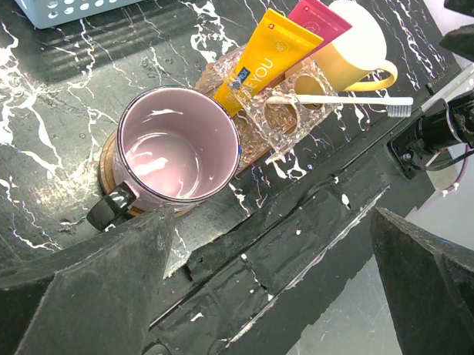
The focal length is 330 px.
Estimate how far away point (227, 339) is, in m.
0.338
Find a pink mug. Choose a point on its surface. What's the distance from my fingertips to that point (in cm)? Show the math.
Where the fingertips would meet: at (270, 213), depth ≈ 14.9 cm
Pink mug: at (176, 146), depth ≈ 31.3 cm
Forward = object depth − fingertip depth = 31.3 − 14.9 = 16.4 cm
Right of the fingertips ≈ -9.1 cm
Down from the fingertips ≈ -4.3 cm
Straight-line distance = √(forward² + right² + down²) = √(16.4² + (-9.1)² + (-4.3)²) = 19.2 cm
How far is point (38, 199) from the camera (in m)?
0.283
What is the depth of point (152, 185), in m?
0.297
